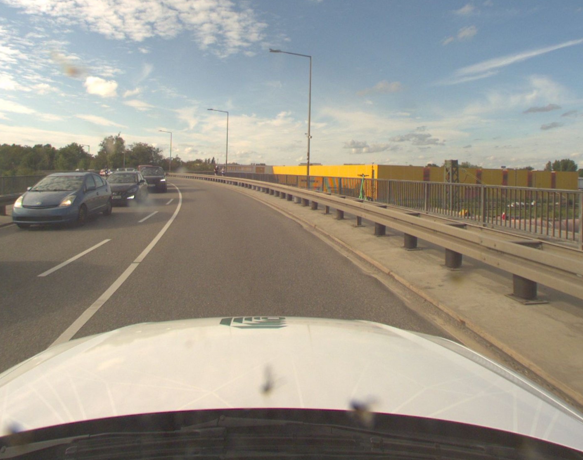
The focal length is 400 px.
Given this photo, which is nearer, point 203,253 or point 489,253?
point 489,253

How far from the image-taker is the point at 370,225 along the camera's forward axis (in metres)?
9.75

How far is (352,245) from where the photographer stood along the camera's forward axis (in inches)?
301

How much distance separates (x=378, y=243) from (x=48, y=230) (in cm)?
803

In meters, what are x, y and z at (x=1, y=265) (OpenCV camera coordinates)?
(-4.67, 0.58, 6.13)

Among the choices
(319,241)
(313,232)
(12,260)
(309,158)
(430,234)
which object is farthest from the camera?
(309,158)

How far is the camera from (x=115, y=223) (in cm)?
1105

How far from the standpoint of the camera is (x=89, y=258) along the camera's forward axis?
22.1 feet

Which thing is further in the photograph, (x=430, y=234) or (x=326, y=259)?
(x=326, y=259)

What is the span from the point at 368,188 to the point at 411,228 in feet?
32.6

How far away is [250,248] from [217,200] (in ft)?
37.0

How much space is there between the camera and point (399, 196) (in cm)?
1377

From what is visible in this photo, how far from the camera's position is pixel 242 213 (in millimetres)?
13288

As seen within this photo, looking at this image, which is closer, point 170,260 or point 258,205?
point 170,260

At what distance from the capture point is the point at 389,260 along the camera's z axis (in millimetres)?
6335

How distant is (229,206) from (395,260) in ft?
34.8

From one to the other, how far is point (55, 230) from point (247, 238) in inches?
206

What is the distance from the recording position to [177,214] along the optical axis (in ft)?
43.3

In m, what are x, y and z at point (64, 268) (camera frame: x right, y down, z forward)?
(-3.55, 0.60, 6.05)

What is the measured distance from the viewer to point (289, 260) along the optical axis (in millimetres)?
6690

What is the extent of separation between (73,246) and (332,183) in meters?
14.3

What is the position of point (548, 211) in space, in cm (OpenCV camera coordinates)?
(459, -38, 783)

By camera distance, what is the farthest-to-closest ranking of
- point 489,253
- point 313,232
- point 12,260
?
point 313,232
point 12,260
point 489,253
